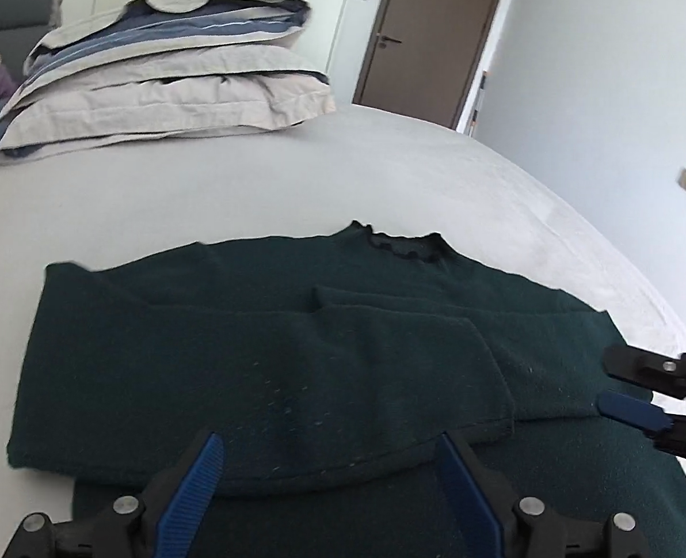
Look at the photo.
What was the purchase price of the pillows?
The price of the pillows cannot be determined from the photo.
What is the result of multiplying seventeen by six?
Seventeen multiplied by six is one hundred and two.
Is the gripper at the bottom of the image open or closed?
It is open.
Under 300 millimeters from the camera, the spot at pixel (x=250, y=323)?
Yes.
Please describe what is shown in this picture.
A dark green long-sleeved garment lies on a white bed with its sleeves folded across it, with gripper fingers in the foreground and stacked pillows and a brown door in the background.
